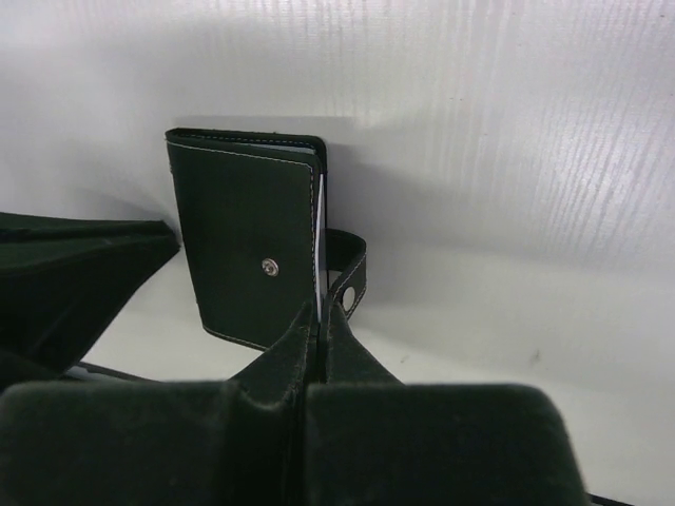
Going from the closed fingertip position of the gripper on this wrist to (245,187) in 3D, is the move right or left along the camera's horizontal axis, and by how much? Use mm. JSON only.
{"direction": "left", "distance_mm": 32}

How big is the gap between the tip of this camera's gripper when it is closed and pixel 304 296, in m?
0.030

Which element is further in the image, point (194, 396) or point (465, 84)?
point (465, 84)

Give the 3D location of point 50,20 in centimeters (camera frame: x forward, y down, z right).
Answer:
(18.0, -10.3, -12.7)

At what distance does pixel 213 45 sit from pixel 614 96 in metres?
0.147

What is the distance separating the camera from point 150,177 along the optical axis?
0.204 metres

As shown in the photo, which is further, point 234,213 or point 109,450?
point 234,213

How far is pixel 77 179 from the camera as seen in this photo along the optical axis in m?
0.219

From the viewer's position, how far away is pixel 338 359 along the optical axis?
0.295 feet

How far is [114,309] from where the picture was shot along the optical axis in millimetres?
199

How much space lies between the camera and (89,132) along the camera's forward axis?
202 millimetres

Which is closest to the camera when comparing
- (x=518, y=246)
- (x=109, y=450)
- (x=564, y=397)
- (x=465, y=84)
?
(x=109, y=450)

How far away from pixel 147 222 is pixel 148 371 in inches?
5.27

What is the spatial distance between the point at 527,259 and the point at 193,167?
5.61 inches

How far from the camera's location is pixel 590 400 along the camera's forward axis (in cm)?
19.2

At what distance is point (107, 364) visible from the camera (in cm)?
29.8

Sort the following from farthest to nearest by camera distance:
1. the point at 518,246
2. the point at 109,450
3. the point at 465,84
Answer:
the point at 518,246 > the point at 465,84 > the point at 109,450

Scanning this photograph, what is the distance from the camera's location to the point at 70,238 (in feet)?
0.574

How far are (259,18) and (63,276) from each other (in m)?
0.131

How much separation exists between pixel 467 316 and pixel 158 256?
0.152 meters

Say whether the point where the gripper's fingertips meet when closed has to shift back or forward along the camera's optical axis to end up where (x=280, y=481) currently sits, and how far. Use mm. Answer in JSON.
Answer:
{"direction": "back", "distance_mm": 91}

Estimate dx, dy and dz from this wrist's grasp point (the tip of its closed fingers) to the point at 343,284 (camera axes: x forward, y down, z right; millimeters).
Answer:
(3, -9, 7)

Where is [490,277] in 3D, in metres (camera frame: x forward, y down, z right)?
(0.177, 0.010, 0.064)

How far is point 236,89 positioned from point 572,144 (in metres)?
0.130

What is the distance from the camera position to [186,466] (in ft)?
0.099

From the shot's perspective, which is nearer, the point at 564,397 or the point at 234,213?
the point at 234,213

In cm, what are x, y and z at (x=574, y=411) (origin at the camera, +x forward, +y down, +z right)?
(19.8, 7.6, 11.3)
